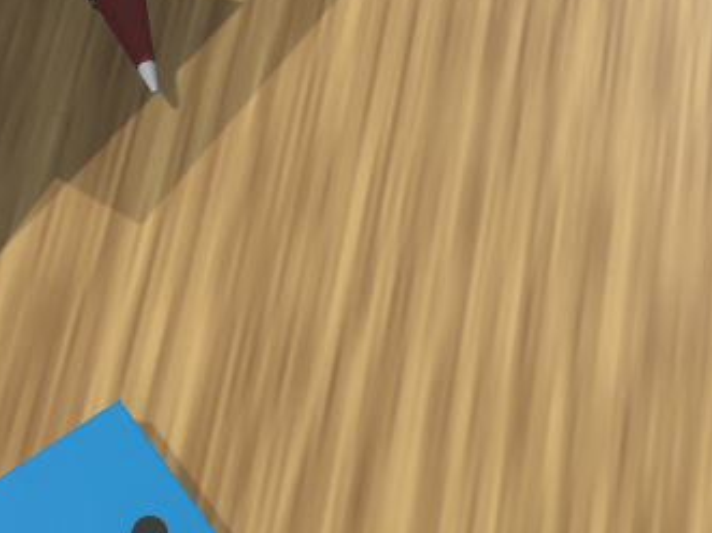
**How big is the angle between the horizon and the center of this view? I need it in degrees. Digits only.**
65

